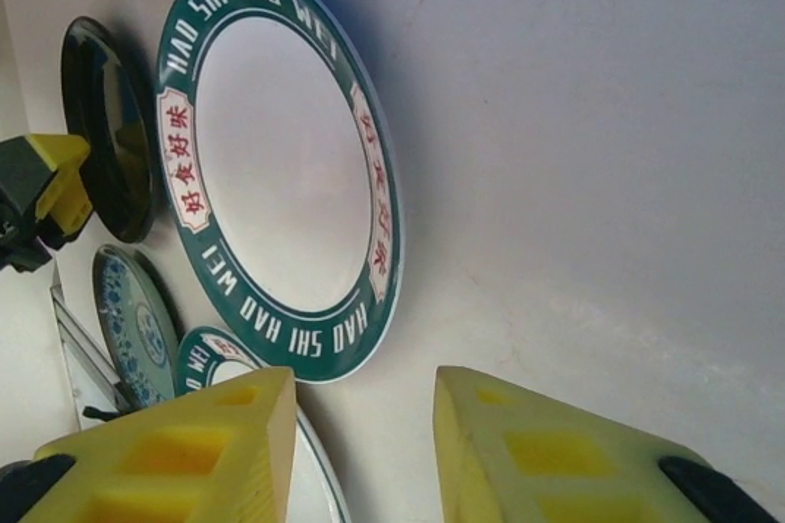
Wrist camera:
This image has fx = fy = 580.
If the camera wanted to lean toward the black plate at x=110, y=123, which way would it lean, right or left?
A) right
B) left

B

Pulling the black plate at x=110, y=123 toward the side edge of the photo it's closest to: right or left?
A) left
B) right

A

